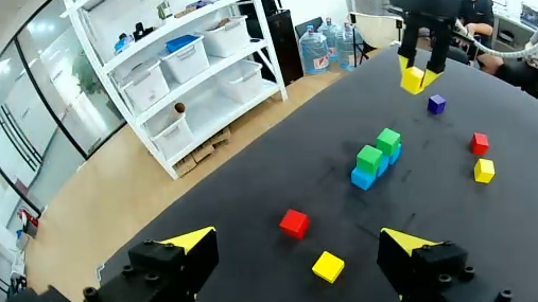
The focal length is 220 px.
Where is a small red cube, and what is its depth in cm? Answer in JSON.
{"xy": [294, 224], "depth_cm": 30.4}
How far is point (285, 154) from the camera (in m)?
0.442
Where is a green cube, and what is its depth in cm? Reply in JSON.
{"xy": [369, 156], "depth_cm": 32.3}
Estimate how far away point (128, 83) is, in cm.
99.2
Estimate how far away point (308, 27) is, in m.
1.879
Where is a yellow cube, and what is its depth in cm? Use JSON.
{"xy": [327, 267], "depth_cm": 25.1}
